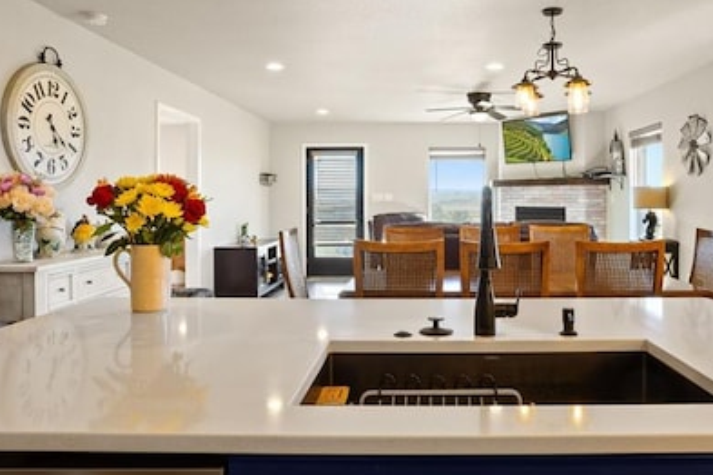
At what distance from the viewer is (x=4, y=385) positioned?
3.69 feet

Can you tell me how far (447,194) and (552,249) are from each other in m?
5.23

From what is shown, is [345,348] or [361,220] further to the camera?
[361,220]

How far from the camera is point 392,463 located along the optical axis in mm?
861

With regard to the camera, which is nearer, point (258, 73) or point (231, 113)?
point (258, 73)

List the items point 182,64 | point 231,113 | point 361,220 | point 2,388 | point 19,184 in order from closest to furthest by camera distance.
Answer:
point 2,388
point 19,184
point 182,64
point 231,113
point 361,220

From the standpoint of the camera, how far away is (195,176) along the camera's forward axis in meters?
6.10

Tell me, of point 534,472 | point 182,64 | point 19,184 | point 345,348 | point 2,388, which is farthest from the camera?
point 182,64

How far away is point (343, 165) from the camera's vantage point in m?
8.82

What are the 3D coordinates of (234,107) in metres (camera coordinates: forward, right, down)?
(7.20, -1.45, -1.59)

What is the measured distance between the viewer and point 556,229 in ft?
11.6

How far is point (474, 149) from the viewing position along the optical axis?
8.47m

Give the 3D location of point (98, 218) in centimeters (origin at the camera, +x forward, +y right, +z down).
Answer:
(425, -176, -14)

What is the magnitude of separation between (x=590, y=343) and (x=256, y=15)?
308 centimetres

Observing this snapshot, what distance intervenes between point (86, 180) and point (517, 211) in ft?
17.8

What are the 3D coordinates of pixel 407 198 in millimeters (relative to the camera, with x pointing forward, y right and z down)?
(8675, 787, -594)

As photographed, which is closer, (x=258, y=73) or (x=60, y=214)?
(x=60, y=214)

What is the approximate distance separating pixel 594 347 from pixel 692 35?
3.53 metres

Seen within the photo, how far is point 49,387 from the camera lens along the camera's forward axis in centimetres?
111

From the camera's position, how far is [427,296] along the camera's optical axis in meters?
2.60

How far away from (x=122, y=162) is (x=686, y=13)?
4.05 meters

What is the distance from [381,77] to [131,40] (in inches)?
84.9

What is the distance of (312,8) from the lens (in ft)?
11.4
